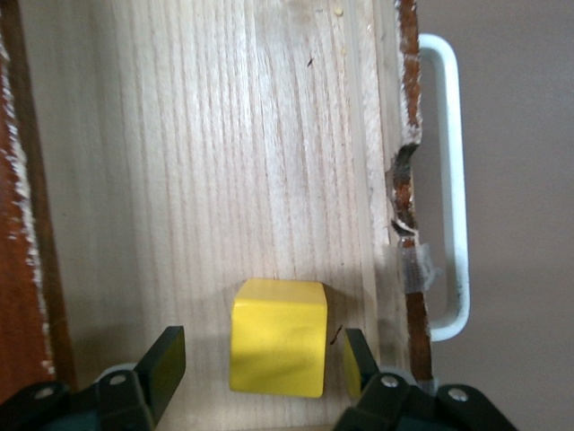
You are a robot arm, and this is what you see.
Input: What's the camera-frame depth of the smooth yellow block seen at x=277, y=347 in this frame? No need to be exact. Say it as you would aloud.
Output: Eighteen centimetres
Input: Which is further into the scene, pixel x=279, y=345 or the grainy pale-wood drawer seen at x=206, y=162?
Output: The grainy pale-wood drawer seen at x=206, y=162
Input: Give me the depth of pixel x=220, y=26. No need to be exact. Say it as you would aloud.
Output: Twenty-two centimetres
